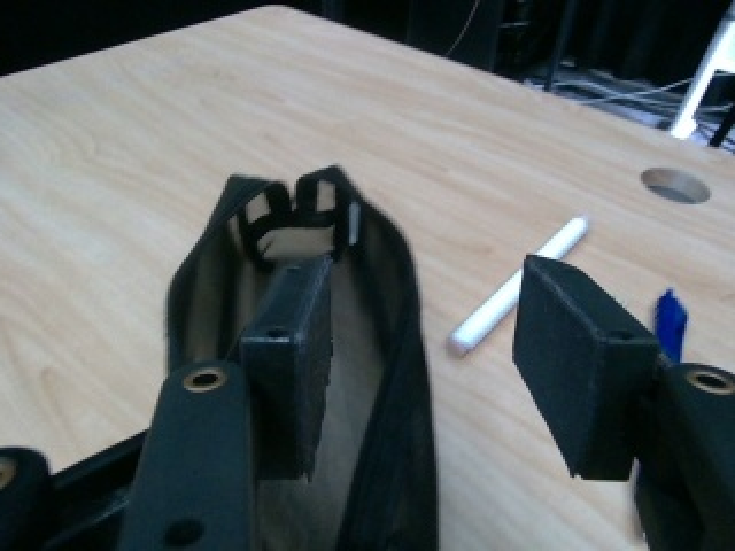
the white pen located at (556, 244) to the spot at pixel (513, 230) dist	0.03 m
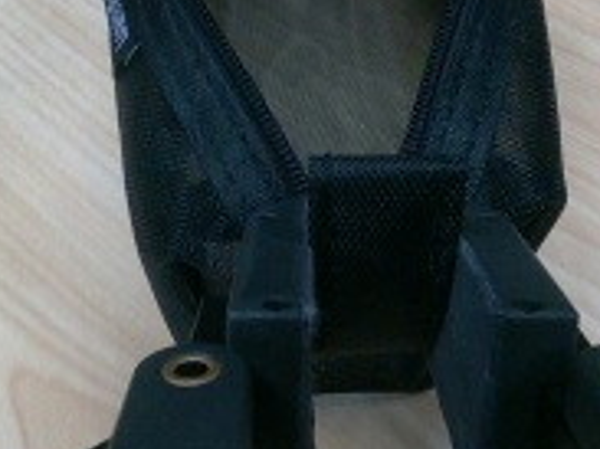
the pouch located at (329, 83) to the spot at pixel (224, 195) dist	0.12 m
